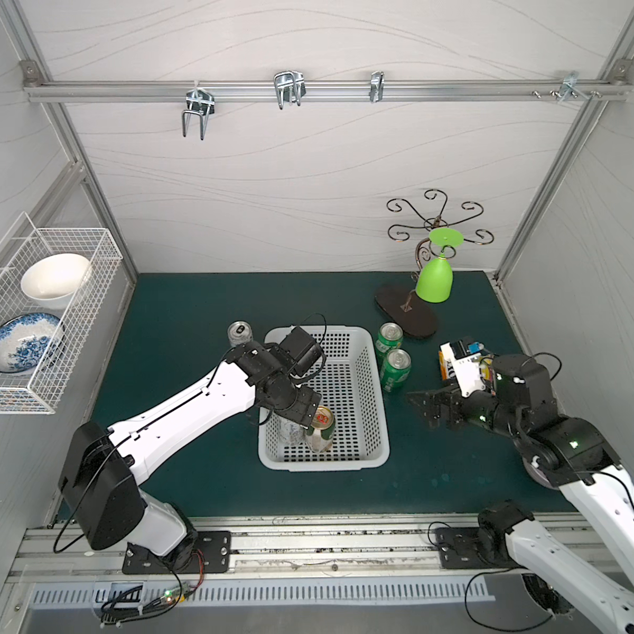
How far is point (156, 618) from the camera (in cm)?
67.7
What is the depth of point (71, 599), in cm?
70.1
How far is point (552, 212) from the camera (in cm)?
105.0
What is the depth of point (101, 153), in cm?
94.8
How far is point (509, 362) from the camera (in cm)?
55.2
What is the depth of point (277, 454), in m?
0.864
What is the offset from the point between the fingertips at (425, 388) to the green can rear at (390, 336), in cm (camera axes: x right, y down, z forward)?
-1.4, -8.4, 23.1
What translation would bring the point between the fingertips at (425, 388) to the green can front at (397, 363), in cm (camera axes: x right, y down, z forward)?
-0.9, -2.3, 18.1
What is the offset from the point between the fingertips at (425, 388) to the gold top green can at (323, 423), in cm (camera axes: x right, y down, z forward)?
-19.0, 8.8, 7.2
